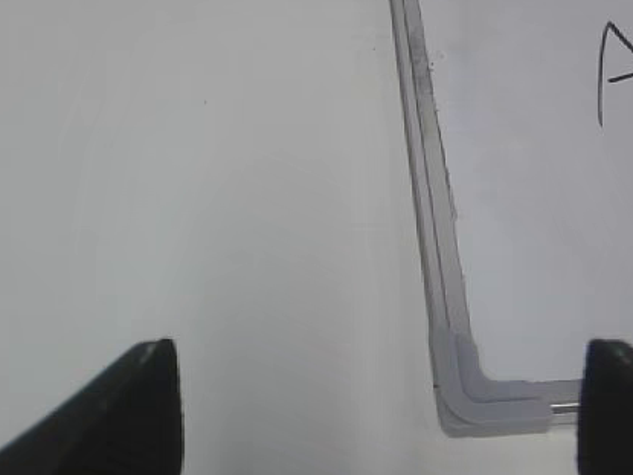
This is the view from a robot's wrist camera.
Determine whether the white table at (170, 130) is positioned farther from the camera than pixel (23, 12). No.
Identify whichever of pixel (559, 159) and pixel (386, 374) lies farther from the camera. Pixel (559, 159).
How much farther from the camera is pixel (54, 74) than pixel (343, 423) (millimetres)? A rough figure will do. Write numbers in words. One hundred fifty-nine millimetres.
